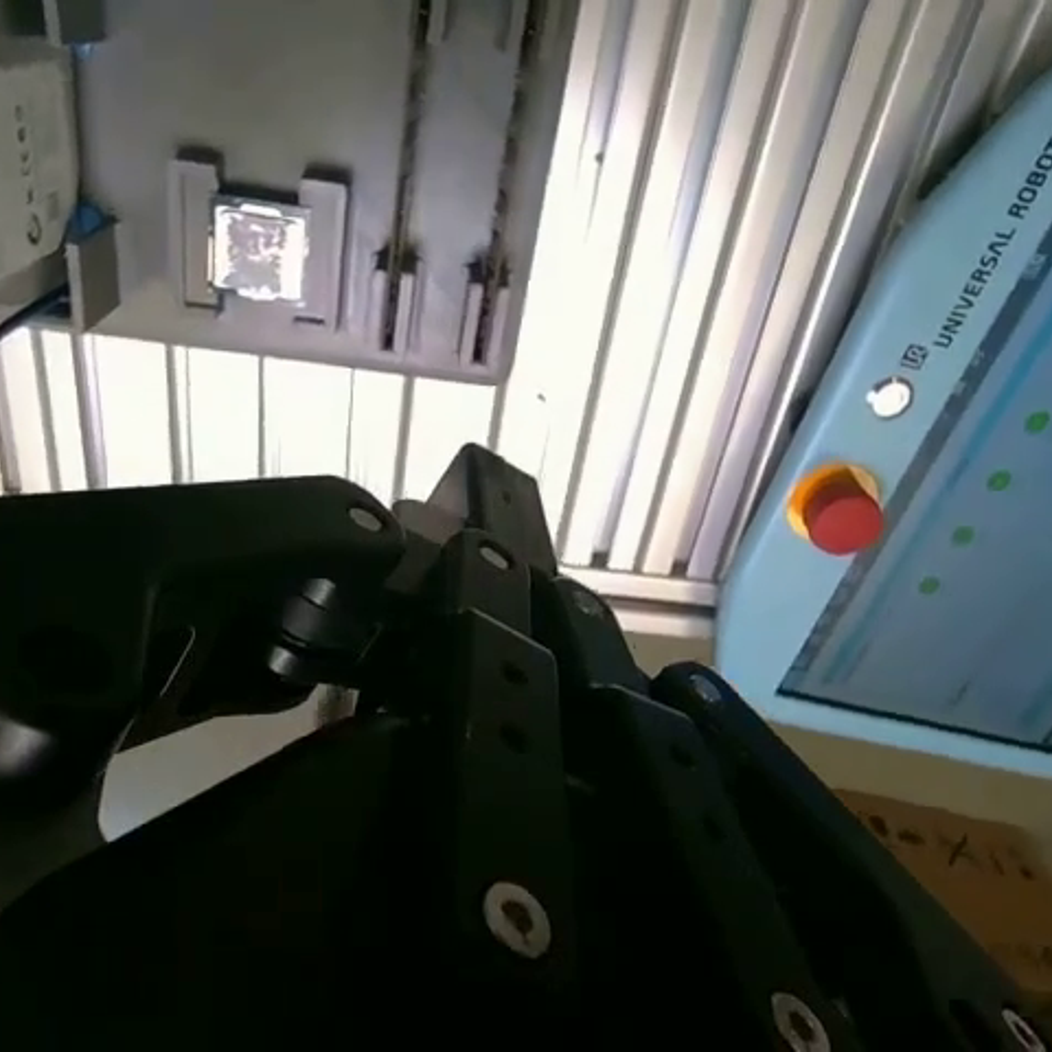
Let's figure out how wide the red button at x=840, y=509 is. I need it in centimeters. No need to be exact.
3 cm
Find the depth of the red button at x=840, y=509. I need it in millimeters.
343 mm
